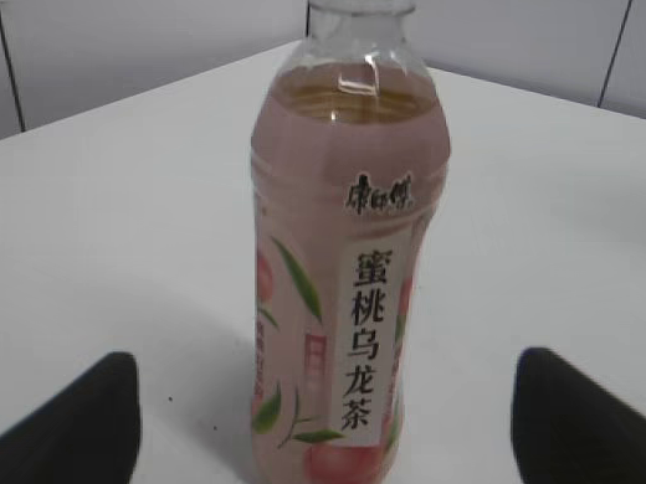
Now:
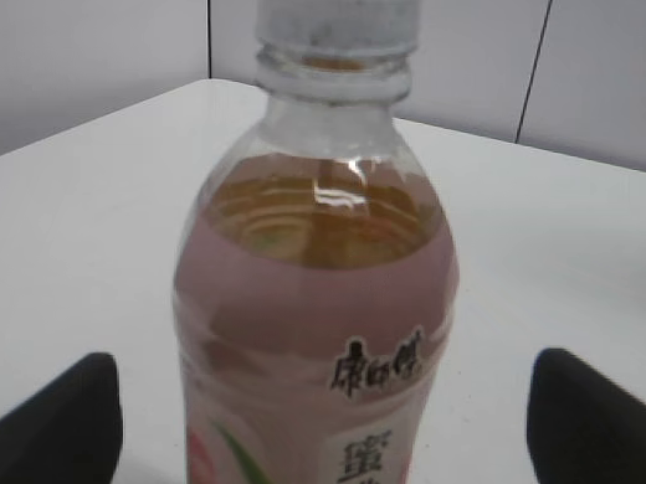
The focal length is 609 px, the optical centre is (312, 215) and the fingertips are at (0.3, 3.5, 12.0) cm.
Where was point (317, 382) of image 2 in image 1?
[337, 201]
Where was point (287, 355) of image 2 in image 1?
[317, 180]
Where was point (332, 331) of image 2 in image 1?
[347, 166]
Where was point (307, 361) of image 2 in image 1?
[330, 185]
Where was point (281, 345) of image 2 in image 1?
[314, 174]
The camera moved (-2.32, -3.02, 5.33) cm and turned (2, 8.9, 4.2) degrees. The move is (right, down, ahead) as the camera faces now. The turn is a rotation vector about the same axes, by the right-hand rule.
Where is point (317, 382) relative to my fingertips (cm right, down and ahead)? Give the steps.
Match in image 1: (337, 201)
Lens distortion: small
Corrected for the turn = (337, 201) rotated by (-2, -8.9, -4.2) degrees = (242, 224)
Disparity in y = 224 - 382 = -158 px
Pixels from centre = 224 - 215 = 9 px
Depth = (focal length · move down - pixels from centre · move ahead) / disparity = (609 · (-3.02) - 9 · 5.33) / (-158) = (-1839.18 - 47.97) / (-158) = -1887.15 / (-158) = 11.9 cm
Right of the camera = (x - centre x) · depth / focal length = (317 - 312) · 11.9 / 609 = 0.1 cm
Down from the camera = (y - centre y) · depth / focal length = (382 - 215) · 11.9 / 609 = 3.3 cm
From the fingertips = (right, down, depth) - fingertips = (0.1, 3.3, 11.9) - (0.3, 3.5, 12.0) = (-0.2, -0.2, -0.1) cm
Between the fingers? yes
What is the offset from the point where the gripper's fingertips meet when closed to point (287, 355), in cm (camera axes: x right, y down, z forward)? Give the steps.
Match in image 1: (317, 180)
Lens distortion: small
Corrected for the turn = (317, 180) rotated by (-2, -8.9, -4.2) degrees = (220, 204)
Disparity in y = 204 - 355 = -151 px
Pixels from centre = 204 - 215 = -11 px
Depth = (focal length · move down - pixels from centre · move ahead) / disparity = (609 · (-3.02) - (-11) · 5.33) / (-151) = (-1839.18 - (-58.63)) / (-151) = -1780.55 / (-151) = 11.8 cm
Right of the camera = (x - centre x) · depth / focal length = (287 - 312) · 11.8 / 609 = -0.5 cm
Down from the camera = (y - centre y) · depth / focal length = (355 - 215) · 11.8 / 609 = 2.7 cm
From the fingertips = (right, down, depth) - fingertips = (-0.5, 2.7, 11.8) - (0.3, 3.5, 12.0) = (-0.8, -0.8, -0.2) cm
Between the fingers? yes
